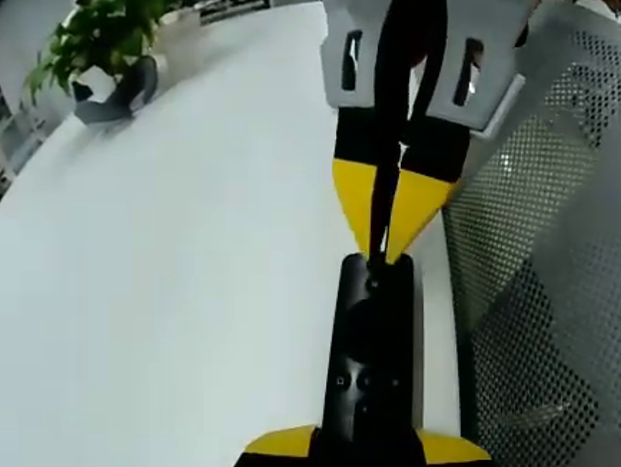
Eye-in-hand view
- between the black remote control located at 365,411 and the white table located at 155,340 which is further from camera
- The white table
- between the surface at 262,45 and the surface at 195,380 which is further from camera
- The surface at 262,45
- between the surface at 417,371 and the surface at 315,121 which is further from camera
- The surface at 315,121
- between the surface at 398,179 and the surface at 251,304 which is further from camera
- The surface at 251,304
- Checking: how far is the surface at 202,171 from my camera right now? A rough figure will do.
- Around 26 cm
